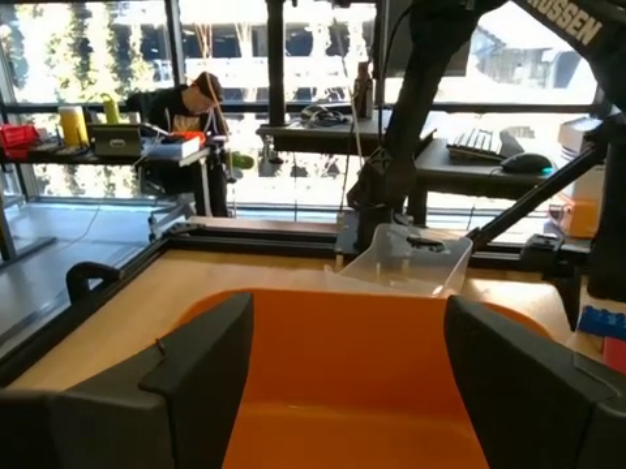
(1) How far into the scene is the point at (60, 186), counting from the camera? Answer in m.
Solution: 3.65 m
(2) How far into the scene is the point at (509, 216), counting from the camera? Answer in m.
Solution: 0.66 m
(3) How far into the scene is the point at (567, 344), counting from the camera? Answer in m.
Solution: 0.50 m
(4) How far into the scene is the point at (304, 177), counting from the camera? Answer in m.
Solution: 3.37 m
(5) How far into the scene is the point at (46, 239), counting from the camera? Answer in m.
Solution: 3.10 m
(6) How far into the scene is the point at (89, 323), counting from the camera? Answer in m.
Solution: 0.53 m
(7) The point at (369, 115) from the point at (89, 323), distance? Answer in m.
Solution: 1.02 m
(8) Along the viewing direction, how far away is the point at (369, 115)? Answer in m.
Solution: 1.31 m
